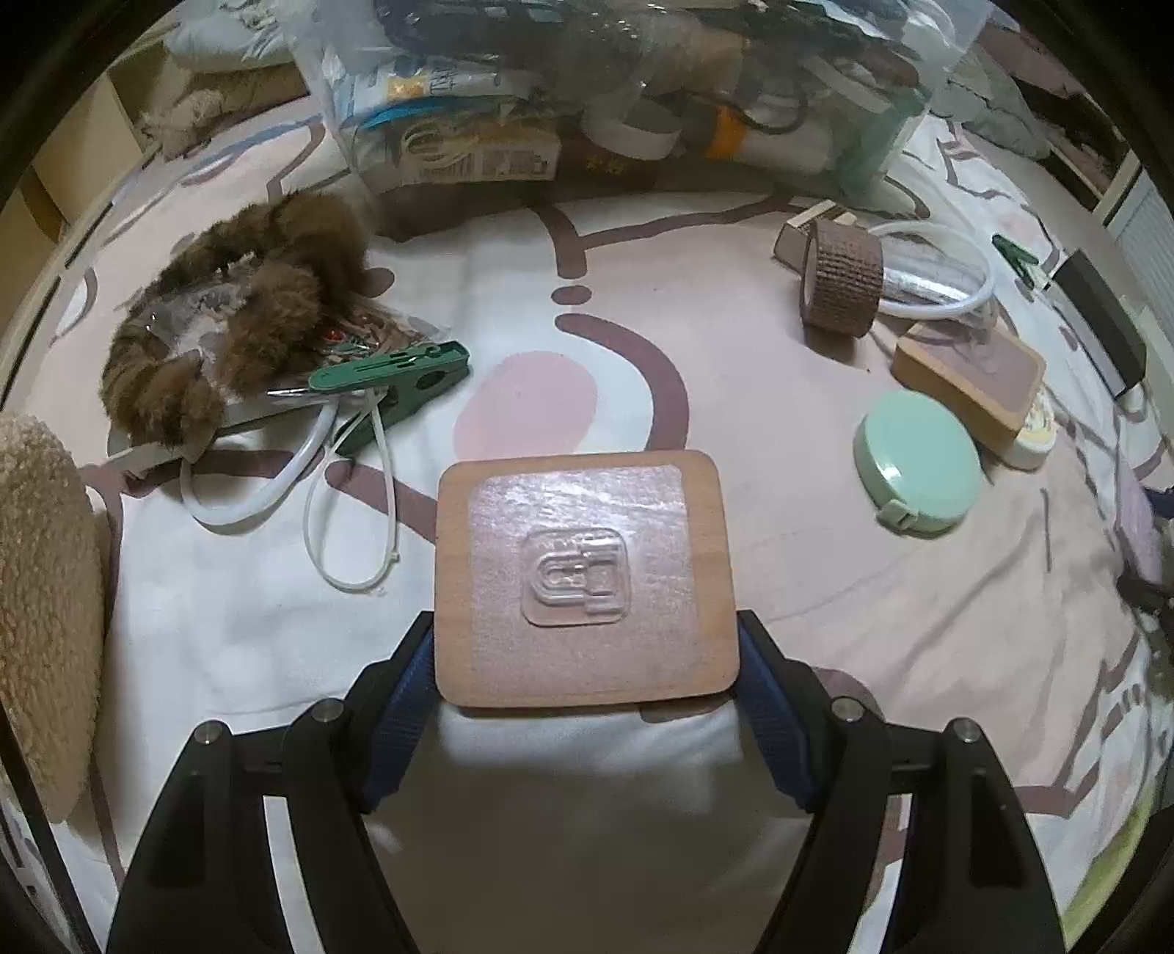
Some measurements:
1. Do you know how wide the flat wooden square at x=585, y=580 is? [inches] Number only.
2.8
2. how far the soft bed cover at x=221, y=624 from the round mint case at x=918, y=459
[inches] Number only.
9.0
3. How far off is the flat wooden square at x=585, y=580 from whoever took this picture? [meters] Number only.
0.104
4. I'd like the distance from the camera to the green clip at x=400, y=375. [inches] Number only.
4.9
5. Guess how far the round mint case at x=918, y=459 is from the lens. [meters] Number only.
0.114
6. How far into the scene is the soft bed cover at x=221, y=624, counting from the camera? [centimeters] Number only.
10.7
